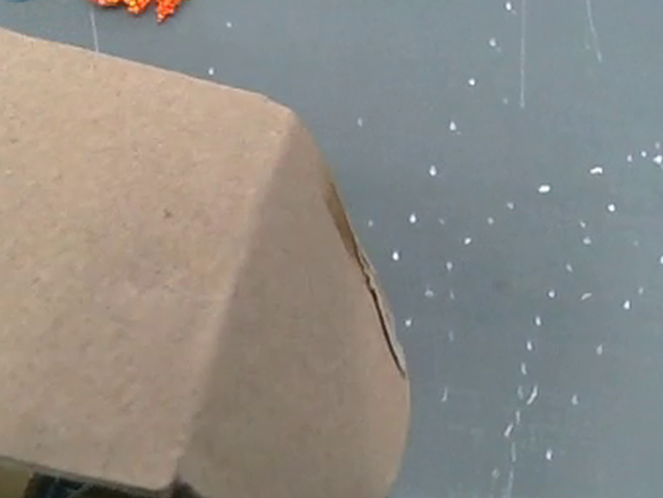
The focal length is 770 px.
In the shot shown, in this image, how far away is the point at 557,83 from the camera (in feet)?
0.76

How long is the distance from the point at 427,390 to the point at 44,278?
14.5 cm

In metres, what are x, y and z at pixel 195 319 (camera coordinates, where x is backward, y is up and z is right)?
(-0.074, -0.007, -0.013)

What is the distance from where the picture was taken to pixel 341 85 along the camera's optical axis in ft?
0.75

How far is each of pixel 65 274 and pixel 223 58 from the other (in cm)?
16.8

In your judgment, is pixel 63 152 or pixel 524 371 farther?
pixel 524 371

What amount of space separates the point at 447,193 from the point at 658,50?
0.253ft

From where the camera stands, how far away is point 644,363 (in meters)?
0.21

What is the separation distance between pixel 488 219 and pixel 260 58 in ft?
0.27

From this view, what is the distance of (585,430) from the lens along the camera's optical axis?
0.20 meters

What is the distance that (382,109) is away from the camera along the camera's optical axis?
0.744 feet

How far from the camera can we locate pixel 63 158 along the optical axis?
3.09 inches

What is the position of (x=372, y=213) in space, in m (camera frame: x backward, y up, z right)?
(-0.217, 0.010, 0.011)

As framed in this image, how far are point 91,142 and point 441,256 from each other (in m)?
0.15

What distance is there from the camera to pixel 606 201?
0.22 metres

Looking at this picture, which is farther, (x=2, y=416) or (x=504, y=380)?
(x=504, y=380)

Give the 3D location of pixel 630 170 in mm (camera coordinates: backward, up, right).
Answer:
(-223, 22, 83)

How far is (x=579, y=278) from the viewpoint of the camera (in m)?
0.21

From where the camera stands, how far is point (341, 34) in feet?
0.77

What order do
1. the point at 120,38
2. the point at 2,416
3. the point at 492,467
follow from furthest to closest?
the point at 120,38
the point at 492,467
the point at 2,416

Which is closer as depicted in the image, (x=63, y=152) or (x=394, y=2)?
(x=63, y=152)

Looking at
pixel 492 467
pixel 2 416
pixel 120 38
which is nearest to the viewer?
pixel 2 416

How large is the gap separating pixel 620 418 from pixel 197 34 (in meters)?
0.16
